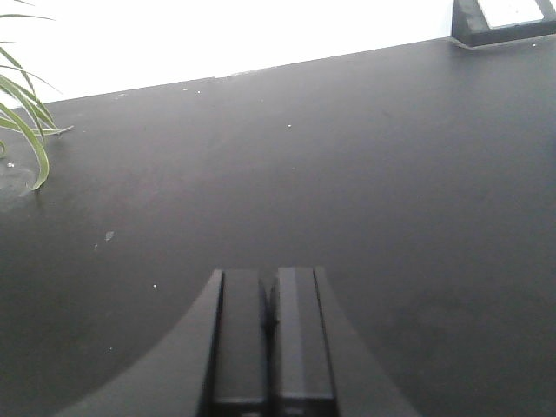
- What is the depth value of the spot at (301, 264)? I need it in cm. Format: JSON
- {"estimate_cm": 34.1}
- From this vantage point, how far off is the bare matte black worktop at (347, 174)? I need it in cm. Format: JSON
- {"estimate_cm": 44.2}
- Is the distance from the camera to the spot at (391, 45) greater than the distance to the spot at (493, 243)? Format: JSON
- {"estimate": true}
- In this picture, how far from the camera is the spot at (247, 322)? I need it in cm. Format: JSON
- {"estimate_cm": 9.4}
